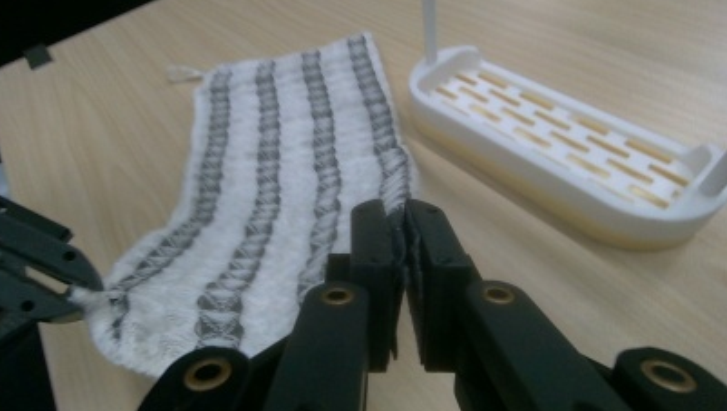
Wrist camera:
Depth to the surface at (x=537, y=212), please. I need it in inches. A rough figure will do. Digits only. 8
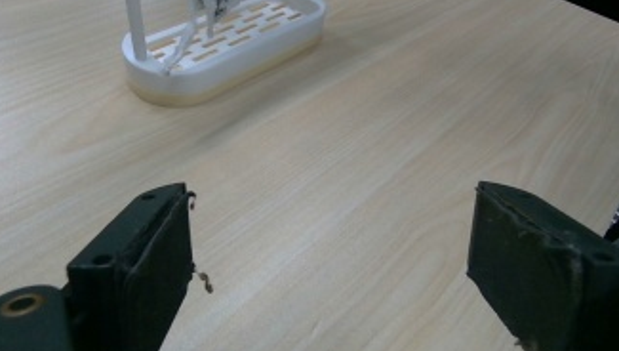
Depth to the surface at (x=288, y=142), please. I need it in inches. A rough figure will do. Digits only. 10
